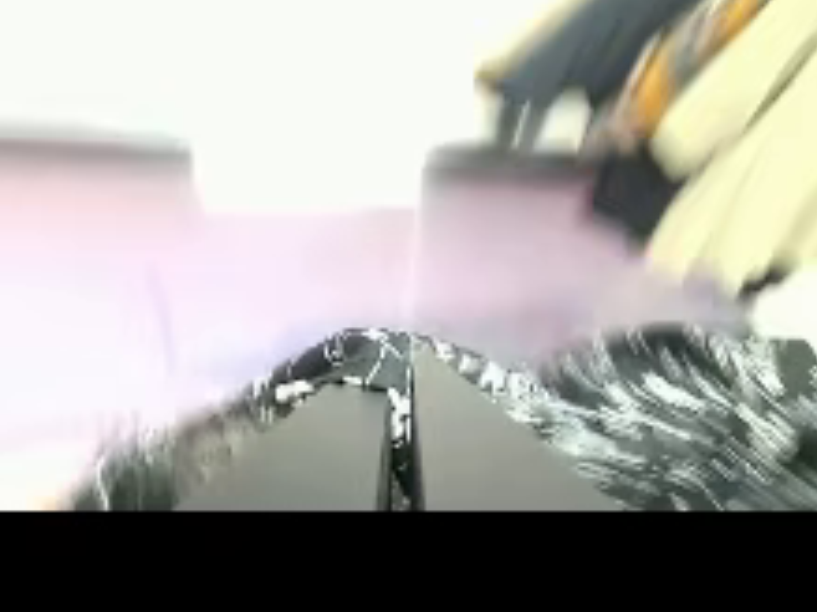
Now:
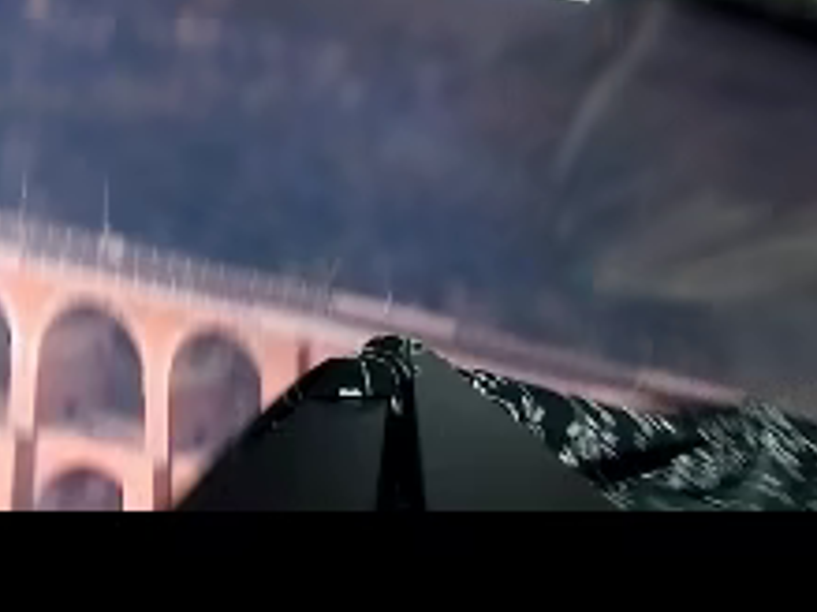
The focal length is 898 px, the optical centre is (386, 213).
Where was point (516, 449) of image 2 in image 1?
on the gripper
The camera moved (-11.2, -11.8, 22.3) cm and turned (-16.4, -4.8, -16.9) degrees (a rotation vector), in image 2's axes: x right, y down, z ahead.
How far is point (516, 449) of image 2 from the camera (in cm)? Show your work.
In image 1: it moves with the camera, so can't triangulate
Depth by eye ≈ 11.8 cm
